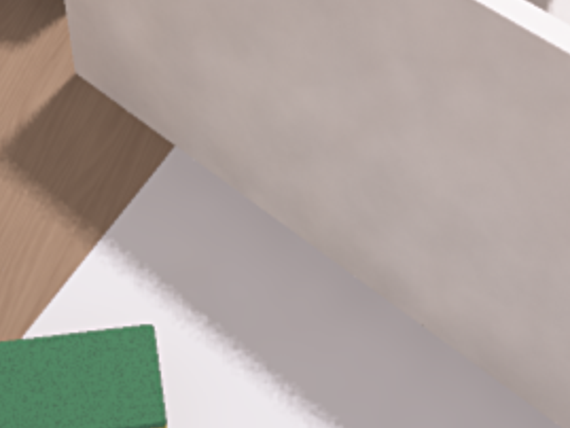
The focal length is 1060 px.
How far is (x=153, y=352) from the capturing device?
0.516 metres

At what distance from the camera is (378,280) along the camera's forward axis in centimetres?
57.9

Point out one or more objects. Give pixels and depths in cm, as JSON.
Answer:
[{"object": "sponge", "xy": [75, 397], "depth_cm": 50.0}]

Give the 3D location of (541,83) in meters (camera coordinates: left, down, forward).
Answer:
(-0.094, -0.048, 0.411)

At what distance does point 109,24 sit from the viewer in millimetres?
598

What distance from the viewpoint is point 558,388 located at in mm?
530

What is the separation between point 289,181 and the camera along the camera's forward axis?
57.5cm

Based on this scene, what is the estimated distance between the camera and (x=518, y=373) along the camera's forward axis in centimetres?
54.5

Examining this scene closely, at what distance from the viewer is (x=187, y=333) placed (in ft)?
1.853

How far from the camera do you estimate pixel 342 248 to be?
0.583 metres
